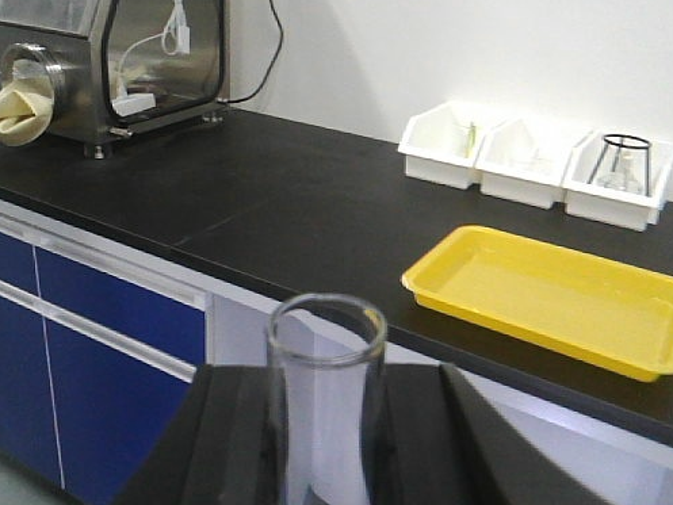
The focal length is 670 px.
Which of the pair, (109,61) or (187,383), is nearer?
(187,383)

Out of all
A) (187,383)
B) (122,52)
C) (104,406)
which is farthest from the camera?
(122,52)

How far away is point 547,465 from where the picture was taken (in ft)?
0.298

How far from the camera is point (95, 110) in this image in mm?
1296

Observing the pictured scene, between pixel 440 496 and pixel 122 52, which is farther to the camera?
pixel 122 52

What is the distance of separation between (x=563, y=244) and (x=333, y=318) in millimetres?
1064

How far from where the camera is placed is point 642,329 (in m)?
0.875

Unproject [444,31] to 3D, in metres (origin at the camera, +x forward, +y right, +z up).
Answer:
(1.453, 0.235, 0.480)

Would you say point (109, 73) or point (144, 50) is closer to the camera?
point (109, 73)

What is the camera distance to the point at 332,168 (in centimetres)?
139.4

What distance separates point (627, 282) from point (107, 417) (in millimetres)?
957

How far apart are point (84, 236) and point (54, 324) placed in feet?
0.877

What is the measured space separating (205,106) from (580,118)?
85.3cm

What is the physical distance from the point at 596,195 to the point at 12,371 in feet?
4.024

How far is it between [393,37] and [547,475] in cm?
152.2

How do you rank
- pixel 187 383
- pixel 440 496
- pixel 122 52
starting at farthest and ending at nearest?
pixel 122 52
pixel 187 383
pixel 440 496

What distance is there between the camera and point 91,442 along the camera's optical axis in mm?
1366

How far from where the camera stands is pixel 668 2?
123.3 centimetres

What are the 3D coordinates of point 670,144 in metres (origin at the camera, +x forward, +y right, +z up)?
(1.304, 0.640, 0.209)

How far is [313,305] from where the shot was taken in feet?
0.366

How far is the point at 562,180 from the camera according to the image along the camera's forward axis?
1.208 meters

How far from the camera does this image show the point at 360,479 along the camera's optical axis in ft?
0.340

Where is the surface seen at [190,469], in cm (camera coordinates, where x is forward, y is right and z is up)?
(9.3, -2.0, -3.0)
